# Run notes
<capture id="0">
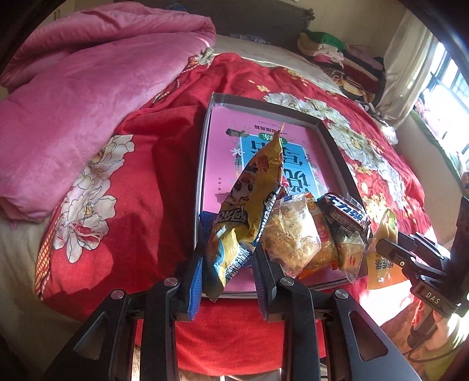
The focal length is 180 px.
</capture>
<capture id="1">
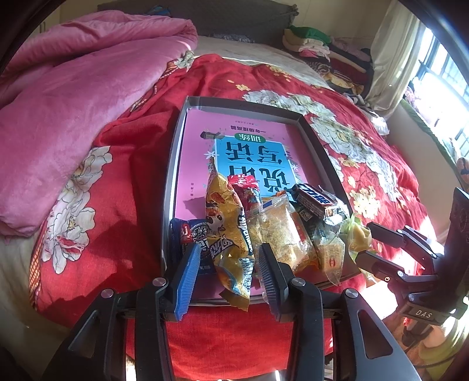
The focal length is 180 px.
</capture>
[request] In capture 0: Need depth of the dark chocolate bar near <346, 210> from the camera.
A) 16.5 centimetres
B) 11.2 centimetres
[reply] A
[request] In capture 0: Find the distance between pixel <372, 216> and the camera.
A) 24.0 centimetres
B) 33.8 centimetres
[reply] A
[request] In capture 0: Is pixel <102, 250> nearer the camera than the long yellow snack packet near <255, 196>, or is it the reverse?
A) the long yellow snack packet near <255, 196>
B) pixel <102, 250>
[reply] A
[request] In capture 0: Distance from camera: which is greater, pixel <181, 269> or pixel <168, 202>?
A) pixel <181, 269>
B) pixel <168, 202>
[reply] B
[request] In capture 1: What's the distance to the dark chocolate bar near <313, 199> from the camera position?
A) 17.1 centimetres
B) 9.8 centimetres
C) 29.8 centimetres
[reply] A
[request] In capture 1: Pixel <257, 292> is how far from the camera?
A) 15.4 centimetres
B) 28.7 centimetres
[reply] A
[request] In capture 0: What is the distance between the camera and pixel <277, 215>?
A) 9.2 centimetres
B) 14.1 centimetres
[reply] B
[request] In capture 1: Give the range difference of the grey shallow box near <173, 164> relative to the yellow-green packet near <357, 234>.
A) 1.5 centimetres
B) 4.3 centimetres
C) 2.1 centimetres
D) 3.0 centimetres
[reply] B
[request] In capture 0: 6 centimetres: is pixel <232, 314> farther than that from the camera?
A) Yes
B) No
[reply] A
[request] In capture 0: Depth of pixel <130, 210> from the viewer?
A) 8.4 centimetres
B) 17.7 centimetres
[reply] B
